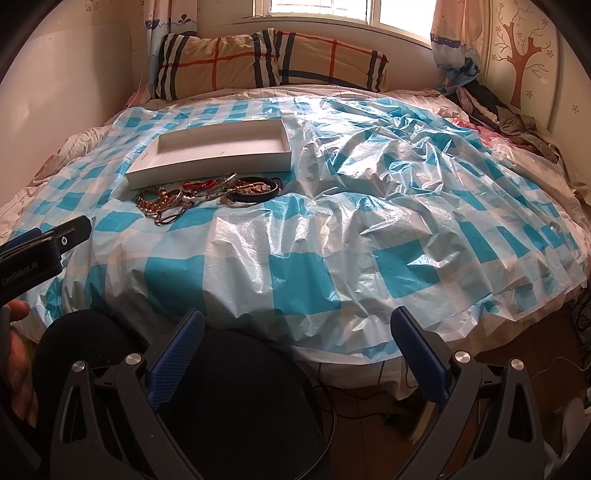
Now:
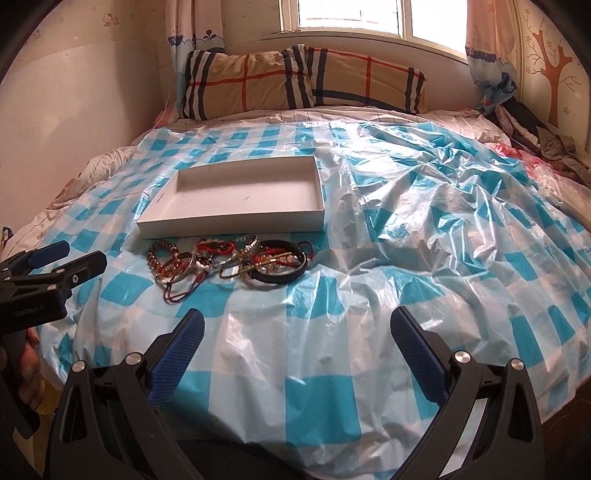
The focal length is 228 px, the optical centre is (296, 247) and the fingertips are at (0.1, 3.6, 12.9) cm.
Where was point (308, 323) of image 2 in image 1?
[284, 222]
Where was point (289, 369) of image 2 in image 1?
[271, 249]
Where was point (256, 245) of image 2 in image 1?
[234, 178]
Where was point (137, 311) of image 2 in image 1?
[131, 231]
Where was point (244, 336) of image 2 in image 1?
[231, 230]
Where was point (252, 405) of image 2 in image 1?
[241, 280]
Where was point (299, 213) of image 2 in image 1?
[269, 154]
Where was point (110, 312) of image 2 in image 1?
[104, 238]
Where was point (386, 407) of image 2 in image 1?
[358, 285]
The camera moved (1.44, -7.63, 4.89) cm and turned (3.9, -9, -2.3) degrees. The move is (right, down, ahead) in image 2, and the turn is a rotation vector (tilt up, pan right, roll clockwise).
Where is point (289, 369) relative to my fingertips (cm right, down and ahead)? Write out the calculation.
Same point in image 1: (271, 249)
Lens distortion: too large to triangulate
Depth by eye ≈ 15.5 cm
Right of the camera ≈ -0.6 cm
Down from the camera ≈ 9.2 cm
From the fingertips = (right, down, depth) - fingertips = (-0.6, 9.2, 15.5) - (0.1, 3.6, 12.9) = (-0.7, 5.6, 2.6) cm
Between the fingers? no
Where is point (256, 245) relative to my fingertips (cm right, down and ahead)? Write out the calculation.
Same point in image 1: (234, 178)
Lens distortion: too large to triangulate
Depth by eye ≈ 27.5 cm
Right of the camera ≈ -5.0 cm
Down from the camera ≈ -0.2 cm
From the fingertips = (right, down, depth) - fingertips = (-5.0, -0.2, 27.5) - (0.1, 3.6, 12.9) = (-5.1, -3.8, 14.6) cm
Between the fingers? no
